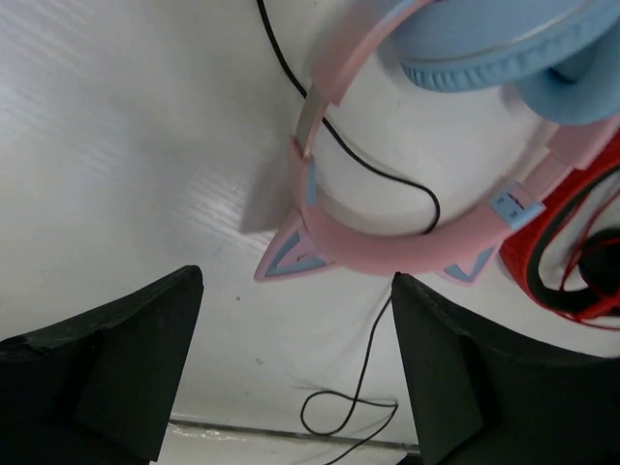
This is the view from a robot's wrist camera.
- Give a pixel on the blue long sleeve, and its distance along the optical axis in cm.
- Not visible.
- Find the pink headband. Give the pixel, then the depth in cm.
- 387,242, 25.1 centimetres
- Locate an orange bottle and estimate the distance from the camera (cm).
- Not visible.
